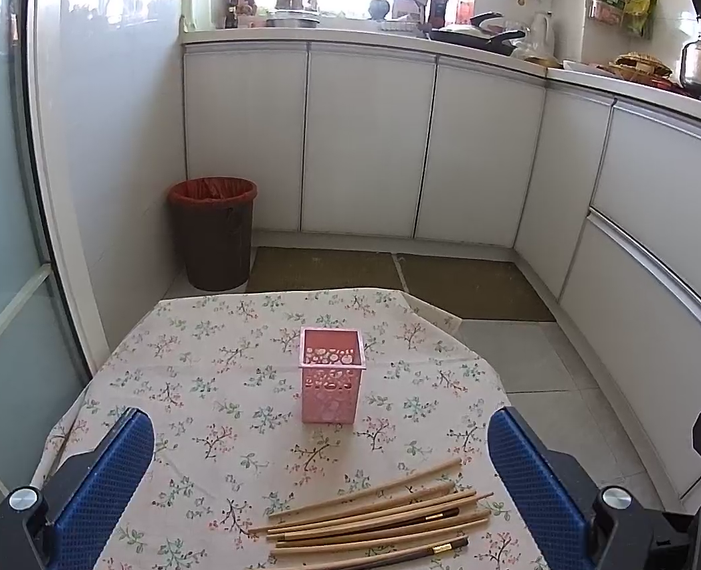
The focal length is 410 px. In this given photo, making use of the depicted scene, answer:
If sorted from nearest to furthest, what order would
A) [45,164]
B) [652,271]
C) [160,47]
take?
1. [45,164]
2. [652,271]
3. [160,47]

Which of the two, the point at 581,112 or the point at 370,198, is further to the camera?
the point at 370,198

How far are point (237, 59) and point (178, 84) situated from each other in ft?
0.647

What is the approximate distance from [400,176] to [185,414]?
107.9 cm

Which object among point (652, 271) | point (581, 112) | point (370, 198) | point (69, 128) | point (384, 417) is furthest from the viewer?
point (370, 198)

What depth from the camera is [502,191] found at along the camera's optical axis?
1.386 meters

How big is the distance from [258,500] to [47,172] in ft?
1.513

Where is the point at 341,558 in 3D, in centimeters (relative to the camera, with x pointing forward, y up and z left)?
(34.8, -27.3, 0.5)

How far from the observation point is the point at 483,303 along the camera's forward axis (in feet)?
4.251

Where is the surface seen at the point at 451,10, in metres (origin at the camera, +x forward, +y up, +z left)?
(1.511, 1.226, -0.469)

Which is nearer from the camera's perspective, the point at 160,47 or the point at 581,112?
the point at 160,47

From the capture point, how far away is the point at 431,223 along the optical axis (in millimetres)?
1446

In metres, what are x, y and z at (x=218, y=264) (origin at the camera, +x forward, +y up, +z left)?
(1.183, 0.062, 0.391)

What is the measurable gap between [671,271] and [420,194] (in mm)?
874

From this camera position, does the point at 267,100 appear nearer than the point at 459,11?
Yes

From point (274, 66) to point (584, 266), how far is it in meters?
1.092

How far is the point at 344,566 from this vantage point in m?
0.338

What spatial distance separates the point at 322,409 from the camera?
493mm

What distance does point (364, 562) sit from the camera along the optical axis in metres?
0.343

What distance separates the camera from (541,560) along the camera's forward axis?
0.343m

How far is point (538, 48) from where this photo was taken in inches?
54.66

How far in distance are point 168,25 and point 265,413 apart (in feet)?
3.544

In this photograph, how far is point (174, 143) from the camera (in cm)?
114.5
